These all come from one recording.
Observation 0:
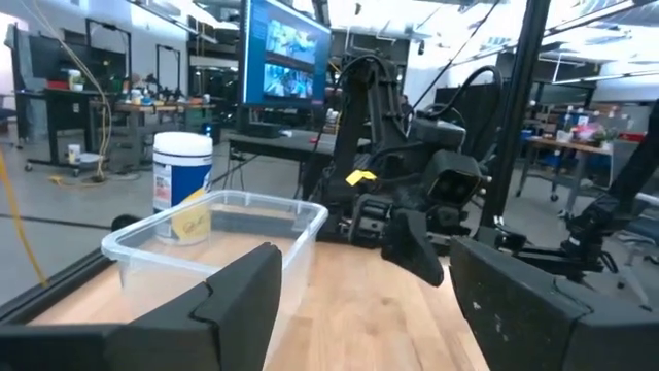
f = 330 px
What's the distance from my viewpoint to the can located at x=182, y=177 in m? 0.61 metres.
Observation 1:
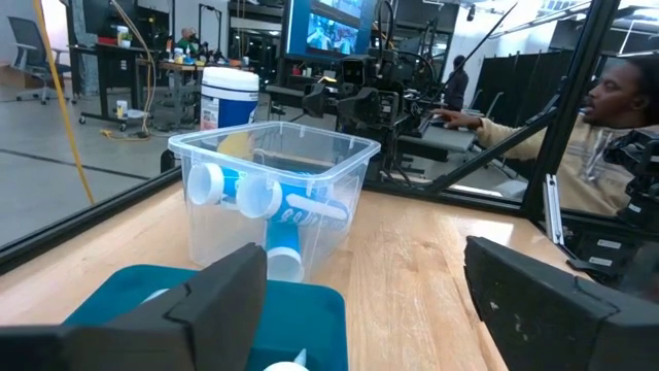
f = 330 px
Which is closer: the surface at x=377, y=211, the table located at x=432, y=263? The table located at x=432, y=263.
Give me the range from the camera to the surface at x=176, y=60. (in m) 3.98 metres.
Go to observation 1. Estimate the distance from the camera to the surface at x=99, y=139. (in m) 3.44 metres.
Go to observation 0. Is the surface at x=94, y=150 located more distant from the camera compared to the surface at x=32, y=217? Yes.
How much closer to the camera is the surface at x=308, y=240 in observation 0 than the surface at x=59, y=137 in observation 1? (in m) 2.91 metres.
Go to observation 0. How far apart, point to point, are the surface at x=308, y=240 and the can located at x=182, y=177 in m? 0.33 metres.
